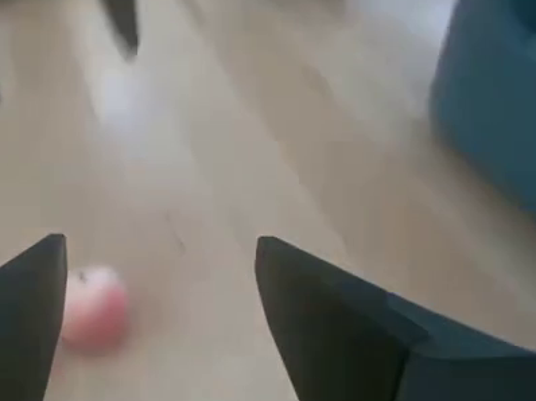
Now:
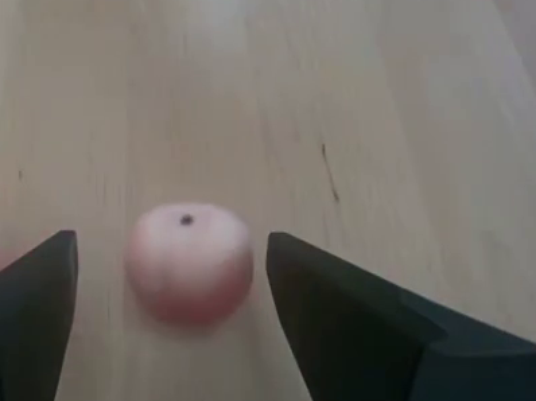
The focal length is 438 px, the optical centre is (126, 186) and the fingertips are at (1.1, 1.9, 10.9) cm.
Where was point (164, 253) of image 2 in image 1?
[73, 302]
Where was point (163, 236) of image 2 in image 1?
[71, 291]
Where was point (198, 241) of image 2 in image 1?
[90, 290]
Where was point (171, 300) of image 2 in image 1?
[81, 338]
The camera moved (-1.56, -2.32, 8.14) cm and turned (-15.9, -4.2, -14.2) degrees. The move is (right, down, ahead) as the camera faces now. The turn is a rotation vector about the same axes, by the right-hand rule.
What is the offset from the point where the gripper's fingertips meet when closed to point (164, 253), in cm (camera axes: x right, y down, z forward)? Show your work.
Match in image 1: (73, 302)
Lens distortion: small
Without the rotation = (73, 302) rotated by (15.9, 4.2, 14.2) degrees = (95, 167)
Disparity in y = 167 − 253 = -86 px
Pixels from centre = 167 − 186 = -19 px
Depth = (focal length × move down − pixels from centre × move ahead) / disparity = (438 × (-2.32) − (-19) × 8.14) / (-86) = (-1016.16 − (-154.66)) / (-86) = -861.5 / (-86) = 10.0 cm
Right of the camera = (x − centre x) × depth / focal length = (164 − 126) × 10.0 / 438 = 0.9 cm
Down from the camera = (y − centre y) × depth / focal length = (253 − 186) × 10.0 / 438 = 1.5 cm
From the fingertips = (right, down, depth) − fingertips = (0.9, 1.5, 10.0) − (1.1, 1.9, 10.9) = (-0.2, -0.4, -0.9) cm
Between the fingers? yes
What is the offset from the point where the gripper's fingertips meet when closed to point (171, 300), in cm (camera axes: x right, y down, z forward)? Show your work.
Match in image 1: (81, 338)
Lens distortion: small
Without the rotation = (81, 338) rotated by (15.9, 4.2, 14.2) degrees = (95, 201)
Disparity in y = 201 − 300 = -99 px
Pixels from centre = 201 − 186 = 15 px
Depth = (focal length × move down − pixels from centre × move ahead) / disparity = (438 × (-2.32) − 15 × 8.14) / (-99) = (-1016.16 − 122.1) / (-99) = -1138.26 / (-99) = 11.5 cm
Right of the camera = (x − centre x) × depth / focal length = (171 − 126) × 11.5 / 438 = 1.2 cm
Down from the camera = (y − centre y) × depth / focal length = (300 − 186) × 11.5 / 438 = 3.0 cm
From the fingertips = (right, down, depth) − fingertips = (1.2, 3.0, 11.5) − (1.1, 1.9, 10.9) = (0.1, 1.1, 0.6) cm
Between the fingers? maybe
